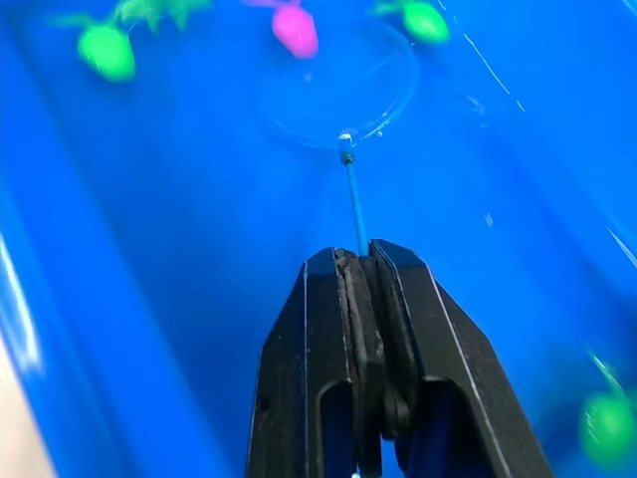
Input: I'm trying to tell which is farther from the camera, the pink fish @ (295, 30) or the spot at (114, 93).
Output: pink fish @ (295, 30)
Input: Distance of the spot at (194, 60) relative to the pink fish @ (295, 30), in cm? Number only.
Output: 4.4
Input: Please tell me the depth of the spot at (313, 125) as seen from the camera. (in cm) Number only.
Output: 15.4
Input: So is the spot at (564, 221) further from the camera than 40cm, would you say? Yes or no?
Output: no
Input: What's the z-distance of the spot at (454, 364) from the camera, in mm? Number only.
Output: 58
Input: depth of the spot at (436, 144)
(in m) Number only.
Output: 0.167
